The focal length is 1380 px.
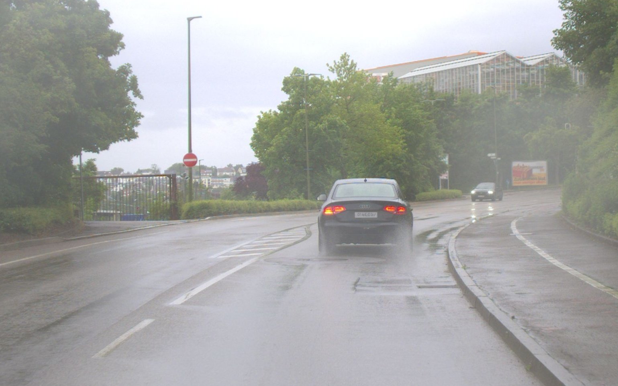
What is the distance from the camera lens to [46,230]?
2975 centimetres

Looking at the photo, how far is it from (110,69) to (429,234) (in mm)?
12644

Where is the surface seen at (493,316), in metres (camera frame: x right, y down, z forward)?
(1.85, 1.23, 13.75)

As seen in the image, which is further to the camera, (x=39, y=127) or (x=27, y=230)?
(x=39, y=127)

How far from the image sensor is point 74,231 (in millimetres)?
32624

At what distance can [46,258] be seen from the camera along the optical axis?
941 inches

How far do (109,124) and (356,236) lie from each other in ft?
41.8

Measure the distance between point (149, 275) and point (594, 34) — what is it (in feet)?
143

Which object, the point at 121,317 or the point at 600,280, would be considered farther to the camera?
the point at 600,280

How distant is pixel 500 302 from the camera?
47.8 feet

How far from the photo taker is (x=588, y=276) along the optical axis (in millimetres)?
17353

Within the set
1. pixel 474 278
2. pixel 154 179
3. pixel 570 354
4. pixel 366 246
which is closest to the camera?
pixel 570 354

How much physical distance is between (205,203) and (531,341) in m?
44.8

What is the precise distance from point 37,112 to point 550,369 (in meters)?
22.4

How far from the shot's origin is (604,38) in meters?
58.9

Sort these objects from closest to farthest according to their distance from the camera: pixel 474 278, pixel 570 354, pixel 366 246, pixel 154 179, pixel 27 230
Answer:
pixel 570 354
pixel 474 278
pixel 366 246
pixel 27 230
pixel 154 179

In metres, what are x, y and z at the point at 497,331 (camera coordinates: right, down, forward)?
(1.75, 1.28, 12.82)

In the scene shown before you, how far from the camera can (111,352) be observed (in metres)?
11.1

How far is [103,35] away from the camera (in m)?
37.5

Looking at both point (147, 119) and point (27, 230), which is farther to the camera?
point (147, 119)

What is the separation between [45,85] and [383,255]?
975 cm

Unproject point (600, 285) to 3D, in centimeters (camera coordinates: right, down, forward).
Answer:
(339, 107, 1600)

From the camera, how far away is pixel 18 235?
90.3 feet
